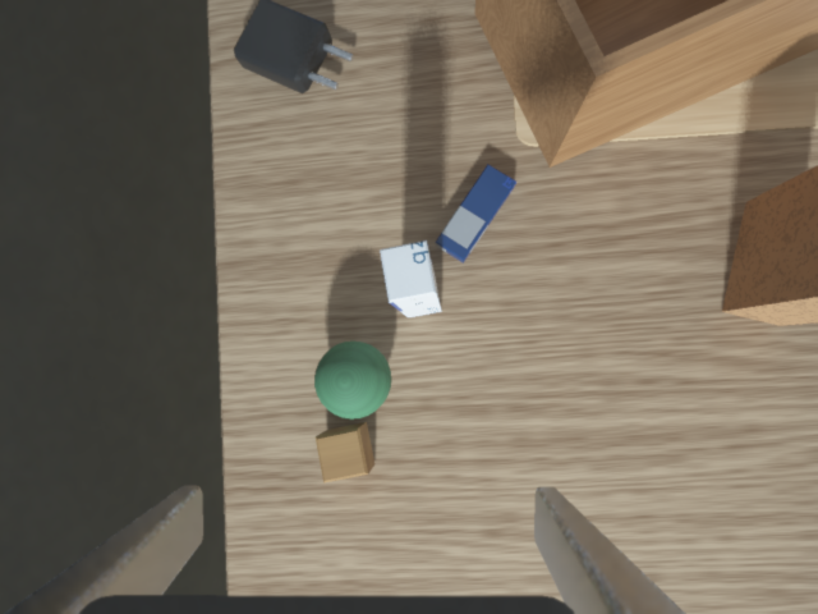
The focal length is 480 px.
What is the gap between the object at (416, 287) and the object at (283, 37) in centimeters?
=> 11.6 cm
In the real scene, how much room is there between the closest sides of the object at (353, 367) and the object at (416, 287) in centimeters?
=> 2.3 cm
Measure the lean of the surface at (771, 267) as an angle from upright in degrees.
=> 0°
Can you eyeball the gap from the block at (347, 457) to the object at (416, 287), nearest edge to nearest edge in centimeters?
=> 6.2 cm
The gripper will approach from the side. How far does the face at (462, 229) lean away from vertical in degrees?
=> 90°
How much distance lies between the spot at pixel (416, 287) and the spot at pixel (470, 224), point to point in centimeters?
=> 8.8 cm
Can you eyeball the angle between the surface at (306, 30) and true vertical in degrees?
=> 90°
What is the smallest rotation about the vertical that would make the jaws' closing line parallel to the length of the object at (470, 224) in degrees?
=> 56°
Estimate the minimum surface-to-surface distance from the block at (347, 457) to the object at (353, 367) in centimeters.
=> 0.5 cm
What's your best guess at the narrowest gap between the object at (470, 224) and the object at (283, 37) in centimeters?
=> 9.8 cm
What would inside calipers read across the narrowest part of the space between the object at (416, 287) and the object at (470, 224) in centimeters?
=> 1.4 cm
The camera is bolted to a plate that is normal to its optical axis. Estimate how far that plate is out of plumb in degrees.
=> 82°
